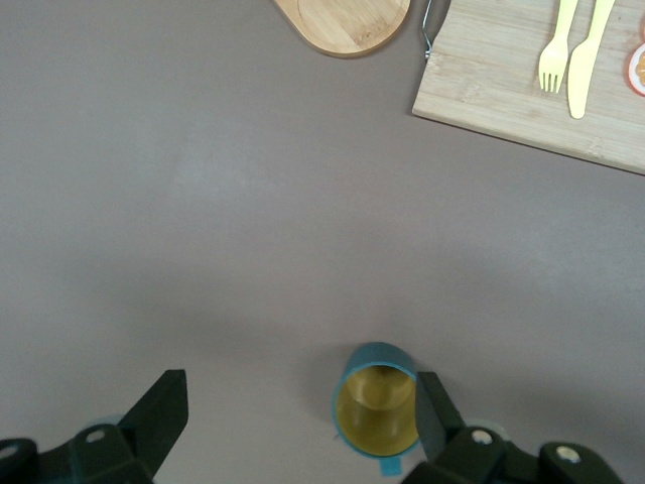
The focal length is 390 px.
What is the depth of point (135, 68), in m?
0.48
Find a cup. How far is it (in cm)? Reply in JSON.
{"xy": [373, 403], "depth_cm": 42.0}
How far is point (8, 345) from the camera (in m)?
0.48
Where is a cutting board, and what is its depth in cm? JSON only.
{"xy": [480, 85], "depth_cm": 40.8}
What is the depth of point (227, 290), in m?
0.45
